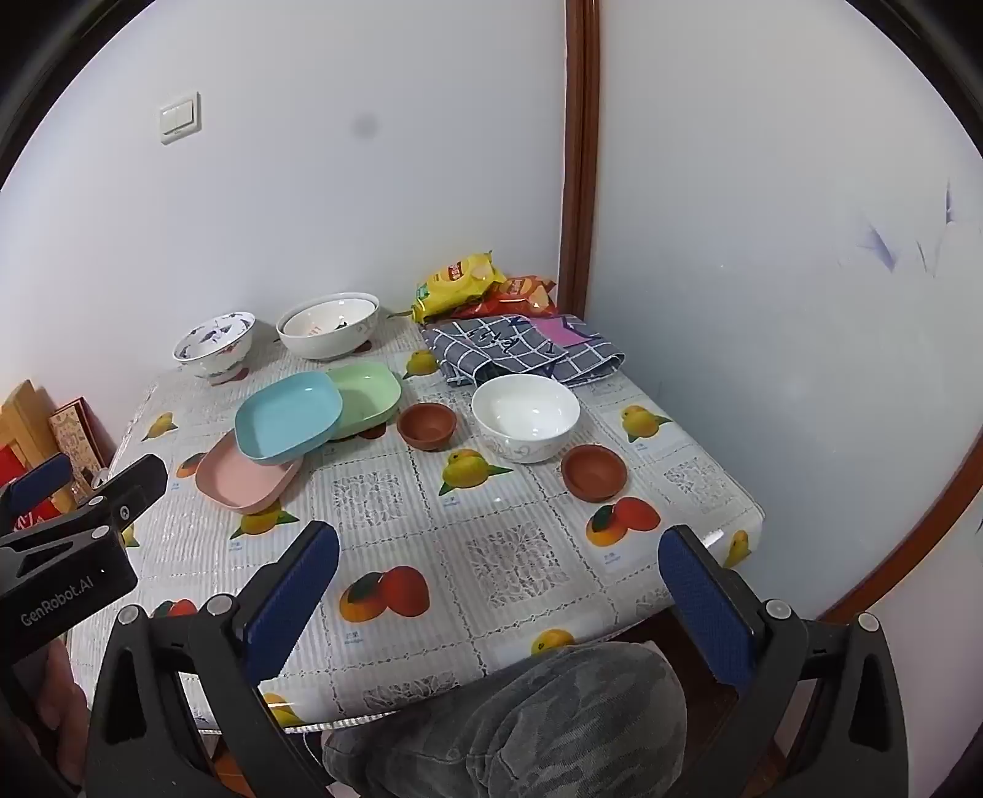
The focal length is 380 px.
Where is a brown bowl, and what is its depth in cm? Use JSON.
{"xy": [595, 472], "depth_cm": 40.6}
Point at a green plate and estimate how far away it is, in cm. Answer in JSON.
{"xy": [370, 389], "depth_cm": 53.9}
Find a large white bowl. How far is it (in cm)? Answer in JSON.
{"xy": [227, 331], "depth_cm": 60.6}
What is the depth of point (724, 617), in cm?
6.7
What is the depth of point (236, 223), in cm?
52.0
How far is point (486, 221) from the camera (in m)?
0.72
